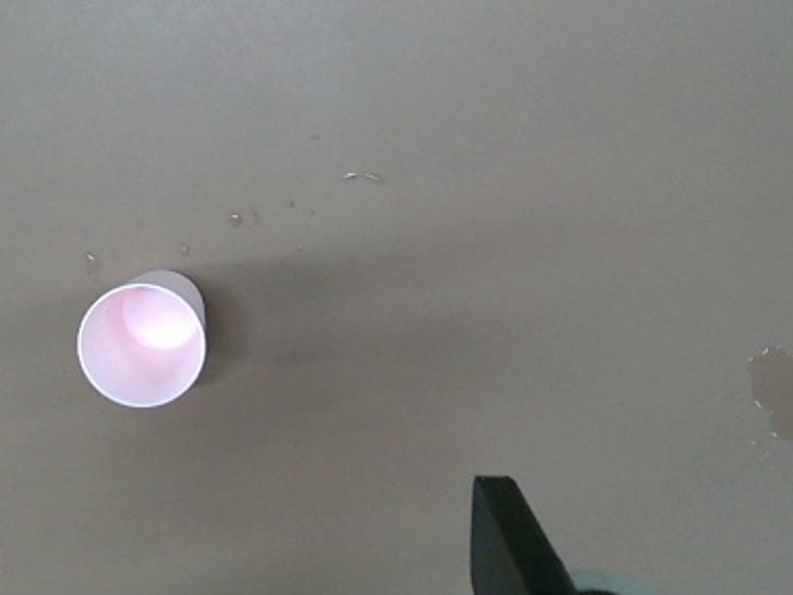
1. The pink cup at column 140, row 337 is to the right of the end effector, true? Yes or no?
No
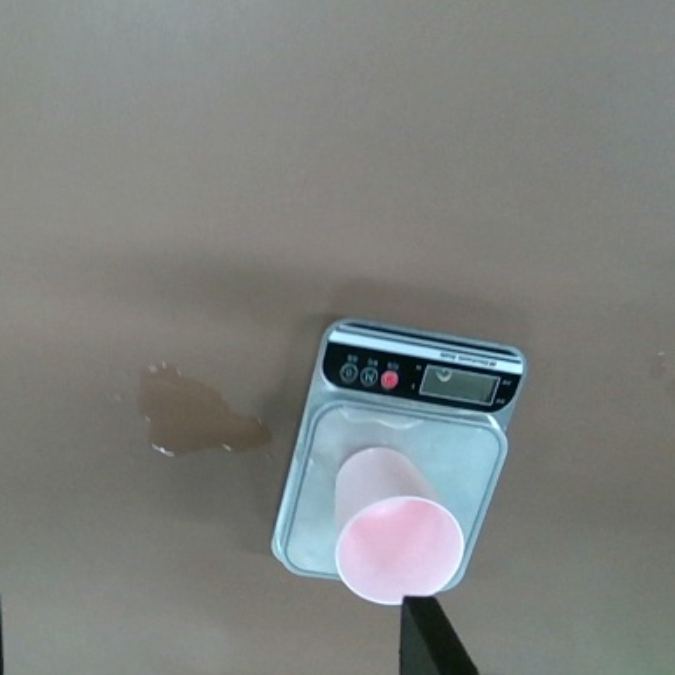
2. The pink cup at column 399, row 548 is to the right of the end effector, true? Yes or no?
Yes
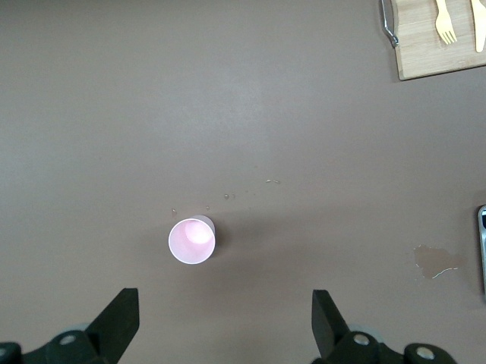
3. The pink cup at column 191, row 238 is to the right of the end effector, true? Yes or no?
No
